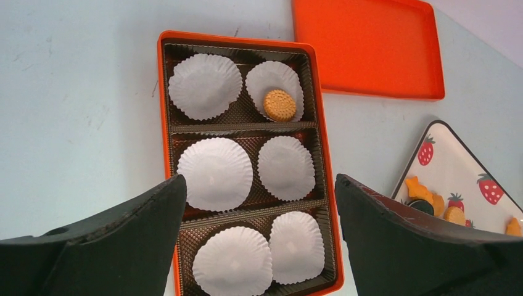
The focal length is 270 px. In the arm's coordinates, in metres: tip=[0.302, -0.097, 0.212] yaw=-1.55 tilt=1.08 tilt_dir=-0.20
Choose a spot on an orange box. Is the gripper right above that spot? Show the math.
Orange box: at (171, 36)
Going straight down, the gripper lands at: (202, 186)
Error right in the picture ≈ -0.047 m
Error up in the picture ≈ 0.164 m
Picture right, in the arm's axes = (cos(yaw), sin(yaw)) = (cos(-1.55), sin(-1.55)) = (0.021, -1.000)
Picture up, in the arm's axes = (-sin(yaw), cos(yaw)) = (1.000, 0.021)
Move = error right × picture right + error up × picture up = -0.047 × (0.021, -1.000) + 0.164 × (1.000, 0.021) = (0.163, 0.050) m
Goal = tip + move = (0.302, -0.097) + (0.163, 0.050) = (0.465, -0.047) m
Length of the move = √(0.163² + 0.050²) = 0.170 m
Lined up (within 0.02 m)? 0.170 ≥ 0.02, so no
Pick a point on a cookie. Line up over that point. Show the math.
Cookie: at (278, 102)
Going straight down, the gripper lands at: (202, 186)
Error right in the picture ≈ 0.098 m
Error up in the picture ≈ 0.116 m
Picture right, in the arm's axes = (cos(yaw), sin(yaw)) = (cos(-1.55), sin(-1.55)) = (0.021, -1.000)
Picture up, in the arm's axes = (-sin(yaw), cos(yaw)) = (1.000, 0.021)
Move = error right × picture right + error up × picture up = 0.098 × (0.021, -1.000) + 0.116 × (1.000, 0.021) = (0.118, -0.096) m
Goal = tip + move = (0.302, -0.097) + (0.118, -0.096) = (0.420, -0.193) m
Length of the move = √(0.118² + (-0.096)²) = 0.152 m
Lined up before the move (within 0.02 m)? 0.152 ≥ 0.02, so no
